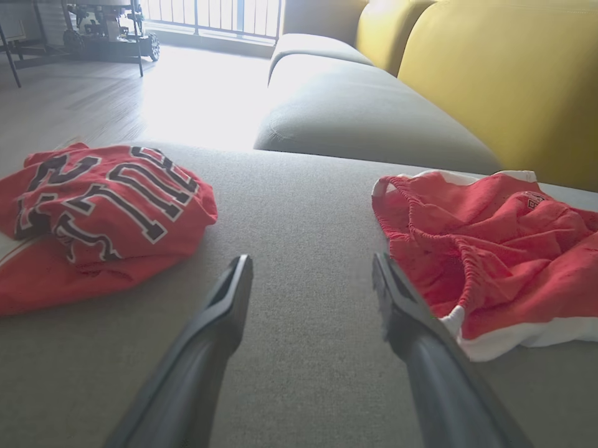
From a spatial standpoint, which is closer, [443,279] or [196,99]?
[443,279]

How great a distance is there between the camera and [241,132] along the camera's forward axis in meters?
1.372

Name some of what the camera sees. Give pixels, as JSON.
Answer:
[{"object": "shorts", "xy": [510, 261]}]

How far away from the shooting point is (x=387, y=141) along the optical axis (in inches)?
24.73

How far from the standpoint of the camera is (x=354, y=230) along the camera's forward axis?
0.952ft

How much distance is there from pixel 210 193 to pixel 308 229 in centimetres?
9.4

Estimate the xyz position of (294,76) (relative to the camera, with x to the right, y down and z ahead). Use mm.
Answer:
(-15, -459, 924)

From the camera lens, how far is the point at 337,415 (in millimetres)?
169

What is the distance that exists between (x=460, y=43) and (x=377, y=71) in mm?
356

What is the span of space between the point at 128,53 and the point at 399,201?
2449mm

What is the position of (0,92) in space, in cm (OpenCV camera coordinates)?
(-143.1, -63.1, 139.5)

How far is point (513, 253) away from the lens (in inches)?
10.04

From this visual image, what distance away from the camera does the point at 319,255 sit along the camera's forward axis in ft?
0.850

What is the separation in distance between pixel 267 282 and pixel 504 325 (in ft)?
0.543

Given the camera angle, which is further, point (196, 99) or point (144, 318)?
point (196, 99)

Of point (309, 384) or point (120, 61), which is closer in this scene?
point (309, 384)

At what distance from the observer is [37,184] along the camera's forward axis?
0.238m

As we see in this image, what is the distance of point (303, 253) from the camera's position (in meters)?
0.258
